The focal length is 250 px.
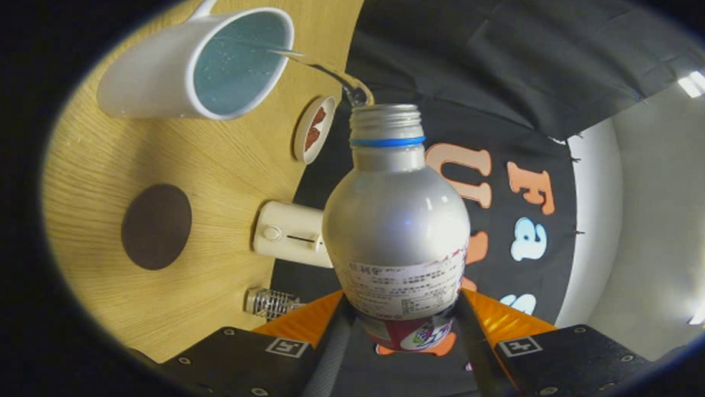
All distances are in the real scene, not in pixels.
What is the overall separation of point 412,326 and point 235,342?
0.084 metres

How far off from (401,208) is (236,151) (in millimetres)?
291

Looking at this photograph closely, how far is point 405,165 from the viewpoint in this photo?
9.3cm

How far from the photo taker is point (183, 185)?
0.686 ft

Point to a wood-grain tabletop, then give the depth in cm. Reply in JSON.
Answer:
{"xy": [222, 163], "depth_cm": 28.2}

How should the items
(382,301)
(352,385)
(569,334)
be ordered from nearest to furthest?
(569,334), (382,301), (352,385)

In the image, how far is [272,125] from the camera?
0.402 meters

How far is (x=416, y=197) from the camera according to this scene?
89mm

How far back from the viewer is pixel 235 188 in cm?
34.3

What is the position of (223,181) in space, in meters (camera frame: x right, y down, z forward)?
(-0.171, -0.026, 0.300)

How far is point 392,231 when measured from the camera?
8.7 cm

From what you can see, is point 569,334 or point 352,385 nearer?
point 569,334

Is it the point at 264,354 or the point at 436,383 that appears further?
the point at 436,383

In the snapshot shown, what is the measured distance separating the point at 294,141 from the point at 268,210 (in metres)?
0.196

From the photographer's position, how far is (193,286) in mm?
254

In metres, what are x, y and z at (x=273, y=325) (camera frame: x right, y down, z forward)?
(-0.041, 0.068, 0.102)

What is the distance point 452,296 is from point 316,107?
20.89 inches

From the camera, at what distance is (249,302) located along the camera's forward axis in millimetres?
459
